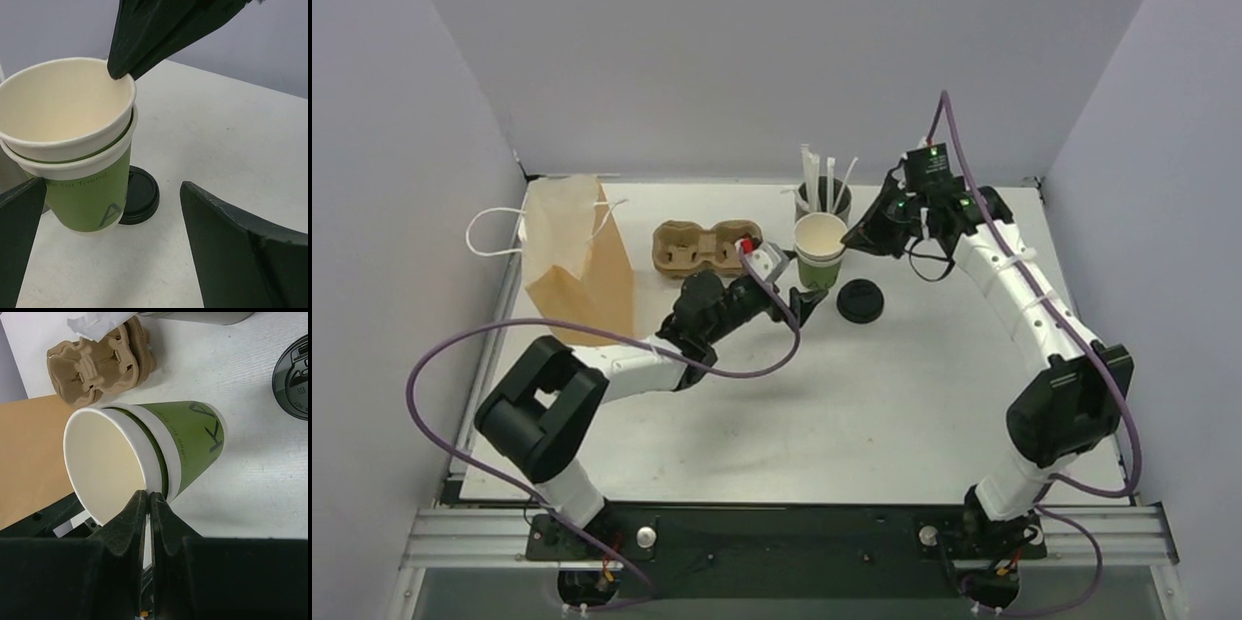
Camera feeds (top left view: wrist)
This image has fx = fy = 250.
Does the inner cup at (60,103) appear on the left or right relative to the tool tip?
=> Easy: left.
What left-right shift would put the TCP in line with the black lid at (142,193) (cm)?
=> Estimate: 3.4 centimetres right.
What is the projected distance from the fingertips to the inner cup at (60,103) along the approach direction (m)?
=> 0.066 metres more.
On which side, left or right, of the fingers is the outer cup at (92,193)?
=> Easy: left.
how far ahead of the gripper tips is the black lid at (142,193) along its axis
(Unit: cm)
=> That'd be 10.4 centimetres.
